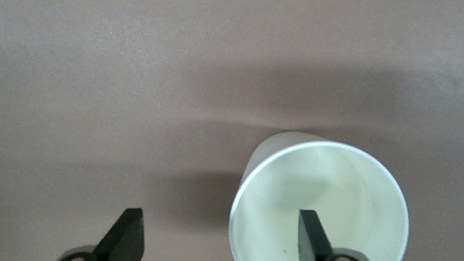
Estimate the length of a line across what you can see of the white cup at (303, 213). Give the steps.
Physical size: about 7.4 cm
Opposite edges: (229, 237), (397, 185)
Size in pixels = sqrt((397 - 229)^2 + (237 - 185)^2) = 176 px
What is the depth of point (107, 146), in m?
0.230
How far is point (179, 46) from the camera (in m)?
0.225
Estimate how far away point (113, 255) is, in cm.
12.4
